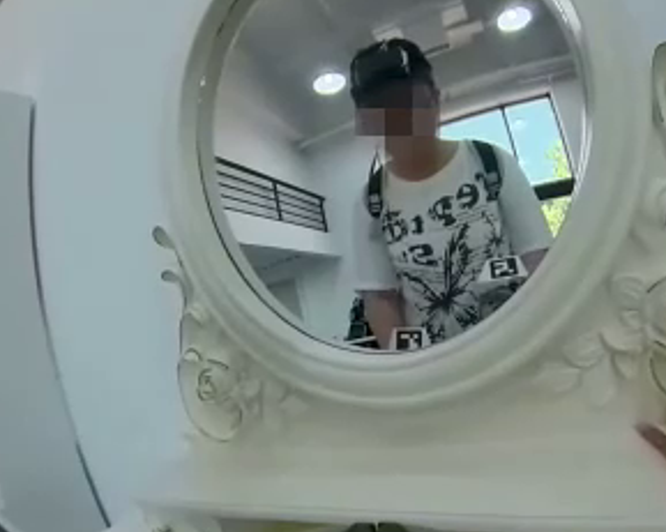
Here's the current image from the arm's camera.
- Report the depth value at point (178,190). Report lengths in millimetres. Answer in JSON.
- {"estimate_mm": 455}
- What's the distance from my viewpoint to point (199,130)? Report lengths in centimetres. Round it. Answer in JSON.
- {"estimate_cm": 48}
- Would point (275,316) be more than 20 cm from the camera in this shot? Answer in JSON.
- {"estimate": true}
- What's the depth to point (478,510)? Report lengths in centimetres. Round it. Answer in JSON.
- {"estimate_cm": 19}
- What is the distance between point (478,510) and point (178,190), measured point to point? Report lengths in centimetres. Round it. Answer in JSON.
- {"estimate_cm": 49}
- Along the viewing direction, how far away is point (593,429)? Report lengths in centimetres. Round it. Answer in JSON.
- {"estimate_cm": 23}
